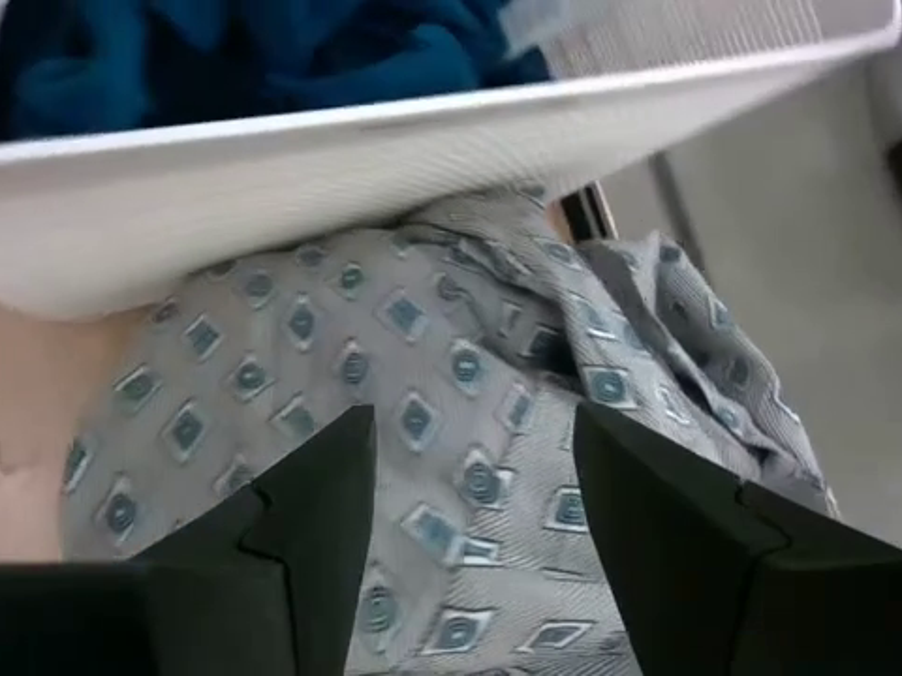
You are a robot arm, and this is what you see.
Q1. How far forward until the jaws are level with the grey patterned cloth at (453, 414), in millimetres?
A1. Approx. 87 millimetres

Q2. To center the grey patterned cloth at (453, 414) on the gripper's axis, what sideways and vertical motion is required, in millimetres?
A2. Left 3 millimetres / down 40 millimetres

